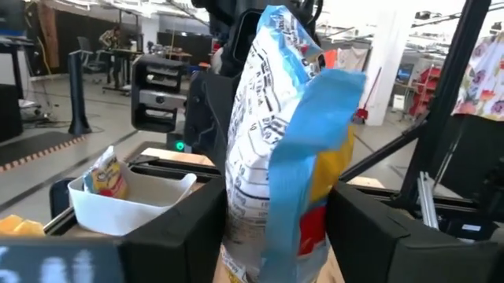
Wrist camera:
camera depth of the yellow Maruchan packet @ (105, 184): 44.0 cm
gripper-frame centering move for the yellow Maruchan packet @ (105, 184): Left 26.8 cm, down 16.1 cm
